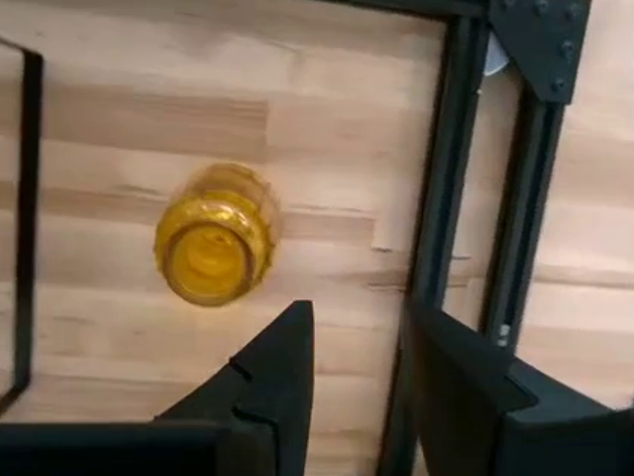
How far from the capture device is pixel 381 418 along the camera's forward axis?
33.8 centimetres

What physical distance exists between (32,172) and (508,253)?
293mm

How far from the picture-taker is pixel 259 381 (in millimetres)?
68

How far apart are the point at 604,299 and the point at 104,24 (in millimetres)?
362

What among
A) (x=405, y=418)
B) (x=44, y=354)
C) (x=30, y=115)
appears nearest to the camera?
(x=30, y=115)

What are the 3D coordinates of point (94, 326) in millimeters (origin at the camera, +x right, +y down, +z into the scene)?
(-139, 55, 302)

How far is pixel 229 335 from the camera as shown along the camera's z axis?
0.314m

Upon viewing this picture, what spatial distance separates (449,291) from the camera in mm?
326

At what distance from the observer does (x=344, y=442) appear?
1.110 ft

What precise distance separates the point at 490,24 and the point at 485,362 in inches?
10.10

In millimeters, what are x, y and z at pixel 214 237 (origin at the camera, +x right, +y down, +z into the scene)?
(-45, 0, 215)

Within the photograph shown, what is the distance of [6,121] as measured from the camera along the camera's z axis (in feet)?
0.898

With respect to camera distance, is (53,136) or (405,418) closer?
(53,136)

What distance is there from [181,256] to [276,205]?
0.320ft

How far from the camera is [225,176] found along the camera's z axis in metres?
0.290

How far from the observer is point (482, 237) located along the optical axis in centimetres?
32.2

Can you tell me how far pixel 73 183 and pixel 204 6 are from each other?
127mm

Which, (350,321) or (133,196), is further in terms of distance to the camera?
(350,321)

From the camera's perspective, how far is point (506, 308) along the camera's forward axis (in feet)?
1.038

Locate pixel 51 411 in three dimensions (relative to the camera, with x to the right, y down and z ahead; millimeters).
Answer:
(-170, 111, 309)

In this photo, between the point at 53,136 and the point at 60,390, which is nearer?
the point at 53,136

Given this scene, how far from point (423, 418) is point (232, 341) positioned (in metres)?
0.240

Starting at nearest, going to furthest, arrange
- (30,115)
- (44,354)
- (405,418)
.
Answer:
(30,115) → (44,354) → (405,418)
